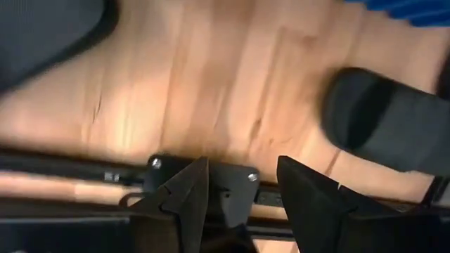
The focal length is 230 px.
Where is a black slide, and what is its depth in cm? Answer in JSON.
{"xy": [387, 119], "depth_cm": 25.7}
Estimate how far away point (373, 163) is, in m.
0.315
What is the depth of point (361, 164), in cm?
31.2
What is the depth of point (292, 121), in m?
0.273
